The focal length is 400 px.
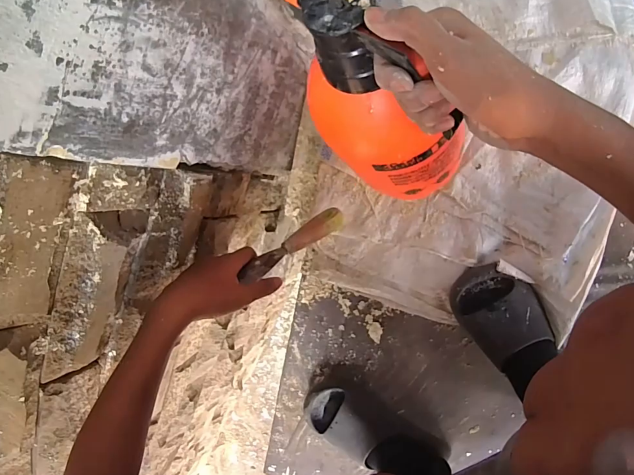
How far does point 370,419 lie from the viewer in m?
0.61

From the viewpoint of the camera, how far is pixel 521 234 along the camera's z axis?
1.677 ft

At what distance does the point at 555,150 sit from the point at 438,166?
0.545ft

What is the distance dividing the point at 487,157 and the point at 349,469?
55.5 cm

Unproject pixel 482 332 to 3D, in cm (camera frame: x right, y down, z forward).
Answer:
(22.9, 13.8, 51.3)

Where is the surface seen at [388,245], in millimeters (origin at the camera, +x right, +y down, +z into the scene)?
(105, 13, 580)

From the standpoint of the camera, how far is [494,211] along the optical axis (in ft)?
1.74

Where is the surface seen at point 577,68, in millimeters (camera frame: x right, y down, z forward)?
(362, -214, 425)

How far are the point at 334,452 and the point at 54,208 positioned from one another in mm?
585

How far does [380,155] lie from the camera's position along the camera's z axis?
34.3 cm

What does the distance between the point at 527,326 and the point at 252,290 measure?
14.65 inches

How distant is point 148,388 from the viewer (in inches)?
13.12

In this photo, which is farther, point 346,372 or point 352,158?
point 346,372

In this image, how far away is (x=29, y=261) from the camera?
9.67 inches

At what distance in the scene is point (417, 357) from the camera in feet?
1.93

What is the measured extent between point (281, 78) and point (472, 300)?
39.1cm

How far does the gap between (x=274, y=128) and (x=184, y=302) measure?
264mm

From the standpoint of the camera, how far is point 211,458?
141.0cm

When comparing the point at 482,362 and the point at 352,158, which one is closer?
the point at 352,158

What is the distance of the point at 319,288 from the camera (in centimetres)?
61.0
